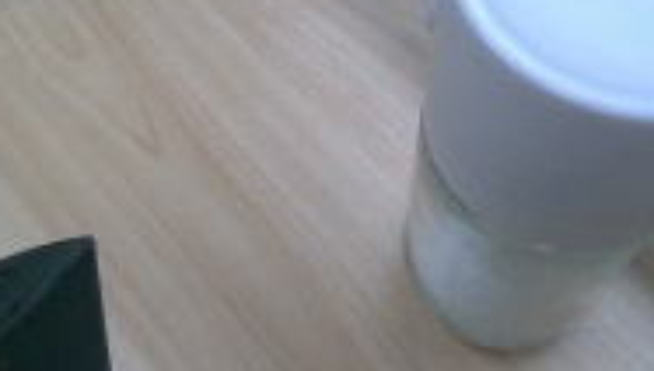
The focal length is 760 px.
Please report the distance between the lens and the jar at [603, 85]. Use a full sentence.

The camera sees the jar at [603, 85] at a depth of 11.7 cm.

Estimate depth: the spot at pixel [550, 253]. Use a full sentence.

The camera is separated from the spot at pixel [550, 253] by 15.9 cm.

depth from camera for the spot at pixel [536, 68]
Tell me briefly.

The spot at pixel [536, 68] sits 11.9 cm from the camera.

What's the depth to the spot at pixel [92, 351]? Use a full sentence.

In this image, the depth of the spot at pixel [92, 351] is roughly 8.3 cm.

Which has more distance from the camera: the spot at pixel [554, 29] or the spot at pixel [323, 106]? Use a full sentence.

Of the spot at pixel [323, 106] and the spot at pixel [554, 29], the one sitting further away is the spot at pixel [323, 106].

